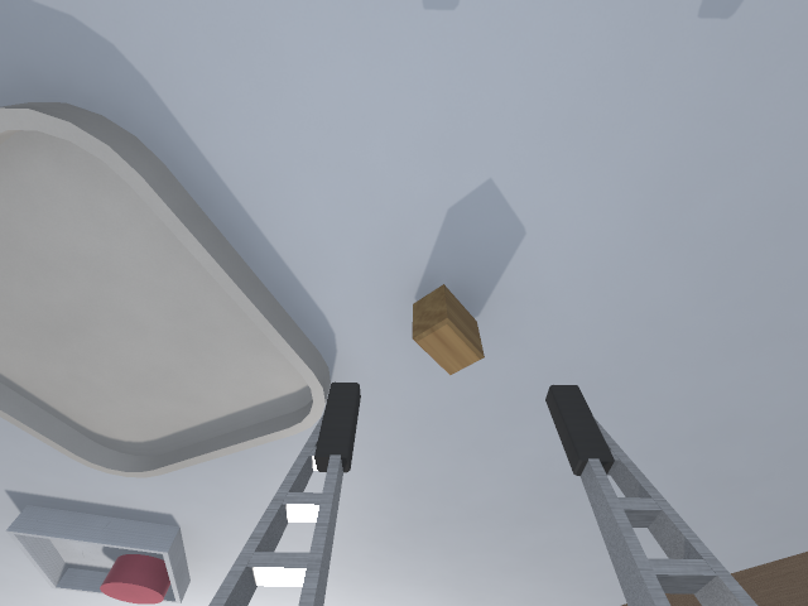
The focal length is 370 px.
the tray at pixel (x=91, y=559) distance from fingertips (centimeters)	43
the tray at pixel (x=133, y=308) left or right of hand	left
the tray at pixel (x=133, y=308) approach depth from the gripper tips (centimeters)	5
the cylinder left/right of gripper	left
the block forward distance from tips along the approach axis (centimeters)	3
